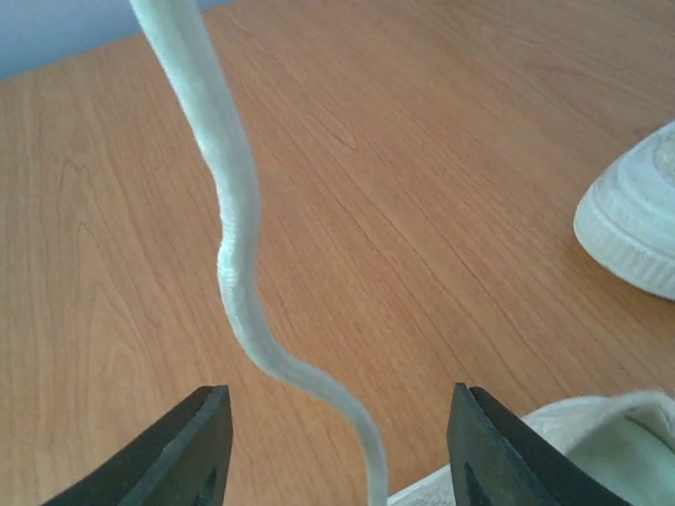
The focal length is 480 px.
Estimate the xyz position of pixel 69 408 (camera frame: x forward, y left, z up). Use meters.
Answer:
(0.256, 0.144, -0.084)

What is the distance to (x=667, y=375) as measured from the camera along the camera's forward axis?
22.5cm

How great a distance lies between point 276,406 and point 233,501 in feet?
0.15

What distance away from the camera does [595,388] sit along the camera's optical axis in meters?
0.23

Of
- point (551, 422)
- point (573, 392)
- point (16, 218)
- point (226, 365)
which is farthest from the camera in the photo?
point (16, 218)

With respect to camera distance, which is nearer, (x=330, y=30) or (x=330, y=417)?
(x=330, y=417)

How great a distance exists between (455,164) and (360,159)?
0.07 m

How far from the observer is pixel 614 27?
0.41m

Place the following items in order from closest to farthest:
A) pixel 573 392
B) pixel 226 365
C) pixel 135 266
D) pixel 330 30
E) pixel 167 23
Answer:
1. pixel 167 23
2. pixel 573 392
3. pixel 226 365
4. pixel 135 266
5. pixel 330 30

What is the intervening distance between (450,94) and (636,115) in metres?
0.13

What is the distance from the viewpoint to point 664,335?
9.33 inches

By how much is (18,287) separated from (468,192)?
0.999ft

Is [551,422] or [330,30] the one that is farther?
[330,30]

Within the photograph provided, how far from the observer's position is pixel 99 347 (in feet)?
0.91

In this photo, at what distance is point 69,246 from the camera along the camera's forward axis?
1.093ft

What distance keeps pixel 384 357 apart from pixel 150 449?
0.628ft

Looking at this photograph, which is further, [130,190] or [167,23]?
[130,190]

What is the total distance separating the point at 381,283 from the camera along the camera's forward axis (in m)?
0.28

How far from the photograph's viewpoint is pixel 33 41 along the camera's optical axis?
1.732 feet

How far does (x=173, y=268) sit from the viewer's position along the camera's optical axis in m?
0.31

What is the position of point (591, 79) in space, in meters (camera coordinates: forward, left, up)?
(0.368, -0.197, 0.135)

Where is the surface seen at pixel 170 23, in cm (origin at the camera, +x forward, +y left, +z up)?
(5.5, 2.0, 2.7)

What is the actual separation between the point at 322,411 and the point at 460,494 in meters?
0.16
